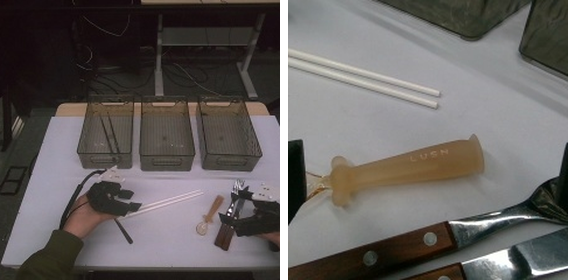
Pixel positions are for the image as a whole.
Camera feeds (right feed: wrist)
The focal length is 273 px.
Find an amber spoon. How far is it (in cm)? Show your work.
Position in the image: (407, 164)
Opposite edges: (325, 185), (481, 147)
Size in pixels = sqrt((481 - 325)^2 + (185 - 147)^2) = 161 px
True size: about 8.3 cm
Distance from the camera = focal length * true size / size in pixels = 273 * 8.3 / 161 = 14.1 cm
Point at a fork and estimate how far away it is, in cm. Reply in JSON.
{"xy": [487, 220], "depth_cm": 12.6}
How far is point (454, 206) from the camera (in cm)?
13.5
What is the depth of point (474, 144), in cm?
14.0
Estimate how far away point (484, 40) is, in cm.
22.0
